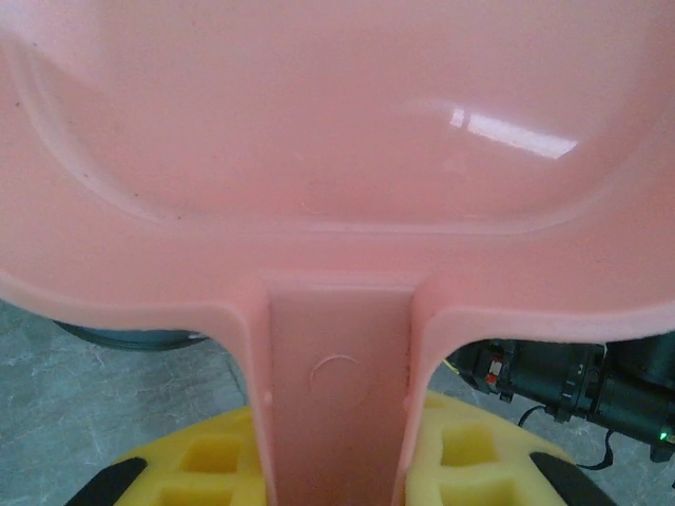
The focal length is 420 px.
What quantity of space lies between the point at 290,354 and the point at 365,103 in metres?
0.048

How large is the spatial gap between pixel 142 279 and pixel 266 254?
2.0cm

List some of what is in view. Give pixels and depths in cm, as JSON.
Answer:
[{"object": "dustpan", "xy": [338, 158], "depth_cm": 8.1}]

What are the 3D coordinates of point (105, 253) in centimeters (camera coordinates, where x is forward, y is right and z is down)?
(6.8, -3.7, 0.0)

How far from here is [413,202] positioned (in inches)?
3.21

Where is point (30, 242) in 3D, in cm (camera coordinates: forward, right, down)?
(6.5, -4.7, -0.2)

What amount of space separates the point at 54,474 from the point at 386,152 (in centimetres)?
36.6

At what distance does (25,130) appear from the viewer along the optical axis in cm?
7.7

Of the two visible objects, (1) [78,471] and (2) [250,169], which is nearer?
(2) [250,169]

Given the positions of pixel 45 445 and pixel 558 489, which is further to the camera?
pixel 45 445

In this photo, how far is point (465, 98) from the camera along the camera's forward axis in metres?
0.077

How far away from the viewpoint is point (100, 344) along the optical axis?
351mm

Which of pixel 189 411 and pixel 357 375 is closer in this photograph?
pixel 357 375

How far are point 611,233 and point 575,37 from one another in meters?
0.035

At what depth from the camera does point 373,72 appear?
77 millimetres

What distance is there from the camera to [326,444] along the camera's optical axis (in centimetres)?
6.6

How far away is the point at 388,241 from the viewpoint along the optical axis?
7.5 cm

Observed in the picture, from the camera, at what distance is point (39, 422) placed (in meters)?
0.318
